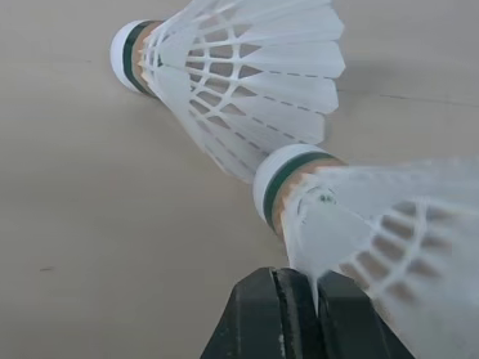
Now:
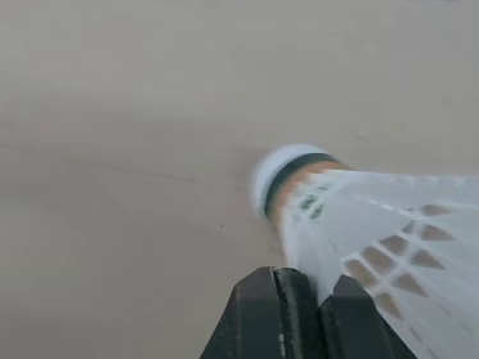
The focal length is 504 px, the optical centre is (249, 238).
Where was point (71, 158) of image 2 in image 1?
[21, 56]
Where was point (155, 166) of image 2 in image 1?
[84, 58]
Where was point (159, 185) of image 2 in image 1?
[85, 70]
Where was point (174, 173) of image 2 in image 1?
[98, 62]
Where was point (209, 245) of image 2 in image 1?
[114, 103]
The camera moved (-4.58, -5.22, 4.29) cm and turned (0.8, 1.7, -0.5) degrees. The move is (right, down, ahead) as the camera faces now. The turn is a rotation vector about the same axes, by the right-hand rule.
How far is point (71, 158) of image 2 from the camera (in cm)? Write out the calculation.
Same point in image 1: (21, 56)
Lens distortion: small
With the camera's turn undone = (21, 56) rotated by (-0.8, -1.7, 0.5) degrees = (6, 59)
Shift in y = 59 - 158 = -99 px
Pixels from centre = 59 - 238 = -179 px
Depth = (focal length * move down - pixels from centre * move ahead) / shift = (504 * (-5.22) - (-179) * 4.29) / (-99) = (-2630.88 - (-767.91)) / (-99) = -1862.97 / (-99) = 18.8 cm
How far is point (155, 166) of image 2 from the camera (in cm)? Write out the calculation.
Same point in image 1: (84, 58)
Lens distortion: small
With the camera's turn undone = (84, 58) rotated by (-0.8, -1.7, 0.5) degrees = (70, 63)
Shift in y = 63 - 166 = -103 px
Pixels from centre = 63 - 238 = -175 px
Depth = (focal length * move down - pixels from centre * move ahead) / shift = (504 * (-5.22) - (-175) * 4.29) / (-103) = (-2630.88 - (-750.75)) / (-103) = -1880.13 / (-103) = 18.3 cm
